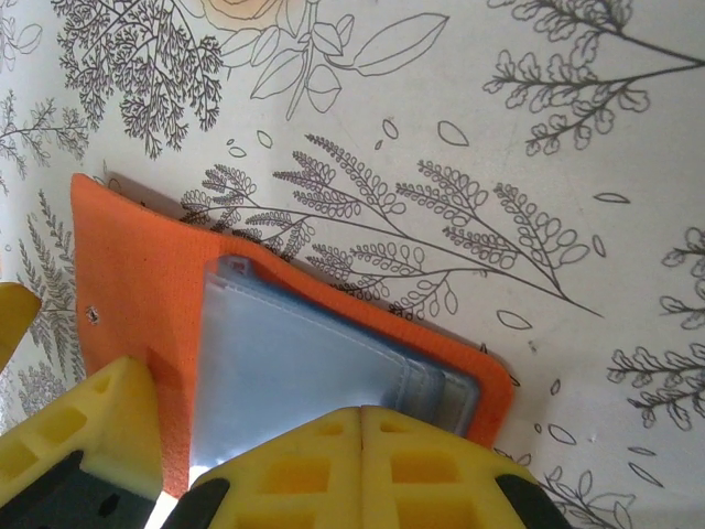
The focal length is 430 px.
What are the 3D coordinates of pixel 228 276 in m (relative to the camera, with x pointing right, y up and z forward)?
(-0.033, -0.003, 0.112)

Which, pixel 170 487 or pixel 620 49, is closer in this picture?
pixel 620 49

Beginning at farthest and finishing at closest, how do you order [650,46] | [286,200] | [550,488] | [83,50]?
[83,50]
[286,200]
[550,488]
[650,46]

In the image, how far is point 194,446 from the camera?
0.135 m

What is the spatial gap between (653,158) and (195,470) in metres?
0.145

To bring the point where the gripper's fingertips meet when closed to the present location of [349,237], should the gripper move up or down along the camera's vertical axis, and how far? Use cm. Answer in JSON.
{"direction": "up", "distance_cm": 4.2}

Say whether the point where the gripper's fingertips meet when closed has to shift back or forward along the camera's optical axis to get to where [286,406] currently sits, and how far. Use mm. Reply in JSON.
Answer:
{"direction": "forward", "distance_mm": 18}

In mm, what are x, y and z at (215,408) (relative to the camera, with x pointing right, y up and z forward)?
(-41, -42, 125)

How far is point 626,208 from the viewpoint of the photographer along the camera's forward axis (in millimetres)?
68

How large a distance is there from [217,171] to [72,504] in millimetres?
88

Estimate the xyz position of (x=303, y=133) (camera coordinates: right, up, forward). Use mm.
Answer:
(-12, 30, 99)

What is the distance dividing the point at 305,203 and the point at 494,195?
0.145ft

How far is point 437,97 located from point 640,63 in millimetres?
32

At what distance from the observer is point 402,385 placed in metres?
0.091

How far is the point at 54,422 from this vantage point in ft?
0.371

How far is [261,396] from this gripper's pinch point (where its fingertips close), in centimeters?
3.4

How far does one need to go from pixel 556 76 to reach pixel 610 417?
2.35 inches

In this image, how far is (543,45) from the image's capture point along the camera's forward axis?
0.229 ft

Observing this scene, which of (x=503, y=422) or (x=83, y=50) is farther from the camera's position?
(x=83, y=50)

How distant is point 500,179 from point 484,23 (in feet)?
0.088

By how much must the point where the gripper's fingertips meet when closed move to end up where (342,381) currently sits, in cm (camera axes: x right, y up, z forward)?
(-0.4, 0.8, 0.7)

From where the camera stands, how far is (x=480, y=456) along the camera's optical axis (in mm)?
68

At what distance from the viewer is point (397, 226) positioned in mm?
91

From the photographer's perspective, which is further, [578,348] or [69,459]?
[69,459]

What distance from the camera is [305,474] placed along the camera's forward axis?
0.072 m

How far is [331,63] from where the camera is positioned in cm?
9.1

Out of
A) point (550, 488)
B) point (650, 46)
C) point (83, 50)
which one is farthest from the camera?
point (83, 50)
